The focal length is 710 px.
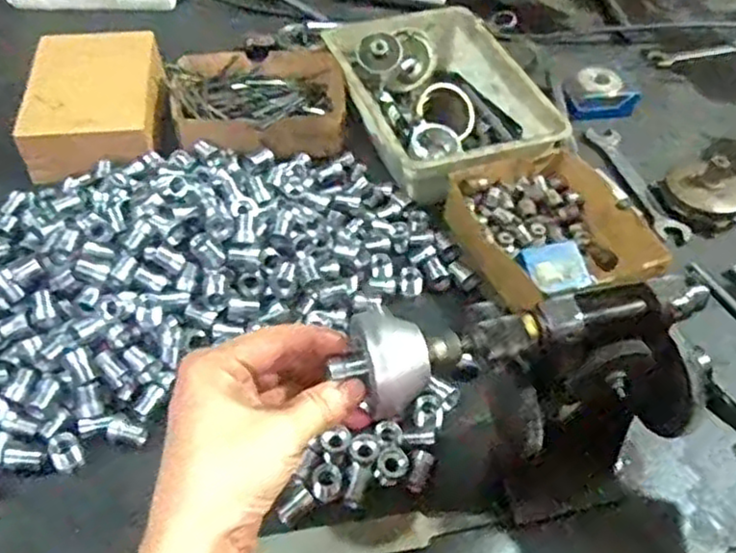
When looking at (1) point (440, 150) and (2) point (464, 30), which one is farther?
(2) point (464, 30)

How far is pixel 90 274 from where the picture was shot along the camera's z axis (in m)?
0.512

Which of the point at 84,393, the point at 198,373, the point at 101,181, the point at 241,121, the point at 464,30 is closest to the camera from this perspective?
the point at 198,373

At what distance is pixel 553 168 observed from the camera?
683mm

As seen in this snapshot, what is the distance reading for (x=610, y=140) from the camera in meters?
0.779

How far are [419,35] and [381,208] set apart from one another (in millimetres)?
231

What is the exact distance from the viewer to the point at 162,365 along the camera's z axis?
0.515 meters

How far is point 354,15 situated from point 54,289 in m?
0.560

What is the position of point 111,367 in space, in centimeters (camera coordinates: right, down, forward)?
(-18.2, 6.4, 50.0)

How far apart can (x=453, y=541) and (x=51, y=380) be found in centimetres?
29.6

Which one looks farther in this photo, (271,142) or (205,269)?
(271,142)

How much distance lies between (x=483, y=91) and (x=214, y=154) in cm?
30.7

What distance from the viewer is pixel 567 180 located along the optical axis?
0.680 metres

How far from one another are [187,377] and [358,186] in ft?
1.229

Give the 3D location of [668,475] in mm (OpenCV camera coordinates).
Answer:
(214, 142, 509)

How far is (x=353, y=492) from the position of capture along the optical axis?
47.2 centimetres

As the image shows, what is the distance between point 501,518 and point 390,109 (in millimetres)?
442

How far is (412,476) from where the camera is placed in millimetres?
478

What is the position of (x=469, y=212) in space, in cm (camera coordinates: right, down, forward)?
(8.9, -5.6, 62.6)

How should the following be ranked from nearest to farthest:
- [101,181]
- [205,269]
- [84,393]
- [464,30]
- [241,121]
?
1. [84,393]
2. [205,269]
3. [101,181]
4. [241,121]
5. [464,30]

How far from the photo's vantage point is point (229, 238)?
0.547 meters

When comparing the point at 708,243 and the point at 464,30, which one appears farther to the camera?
the point at 464,30

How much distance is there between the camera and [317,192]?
2.155ft
